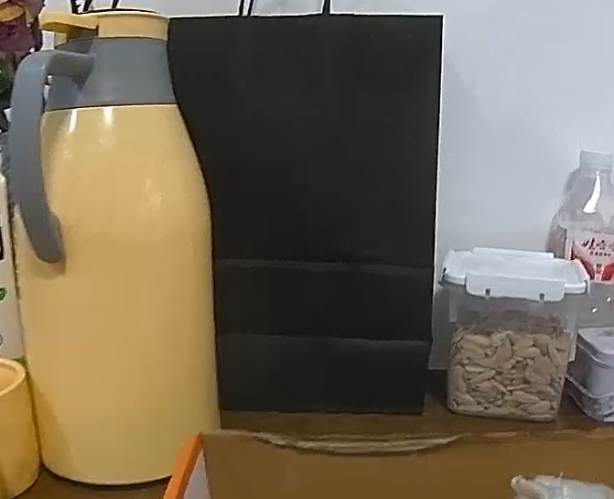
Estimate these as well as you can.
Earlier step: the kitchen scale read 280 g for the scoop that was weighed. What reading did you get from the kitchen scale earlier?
The kitchen scale read 280 g.
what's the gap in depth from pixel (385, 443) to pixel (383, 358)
roughly 7.4 inches
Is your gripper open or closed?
Can't tell; it's not in view.
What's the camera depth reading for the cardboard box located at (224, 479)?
roughly 14.3 inches
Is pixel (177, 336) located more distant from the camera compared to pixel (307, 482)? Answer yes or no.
yes
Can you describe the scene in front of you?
A yellow jug with a grey handle stands beside a plain black paper bag against a white wall. To the right are a clear container of pale seeds or nuts with a white lid and a clear plastic bottle with a pinkish-red label. An open box with an orange side is in the foreground.
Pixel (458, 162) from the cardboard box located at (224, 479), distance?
roughly 15.5 inches
